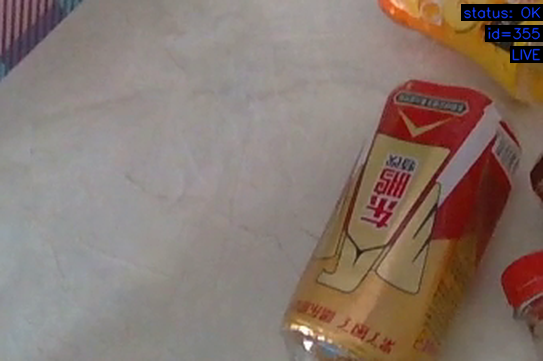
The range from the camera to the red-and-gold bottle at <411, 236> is 0.268m.
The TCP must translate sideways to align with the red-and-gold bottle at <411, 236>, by 0.052m to the right.
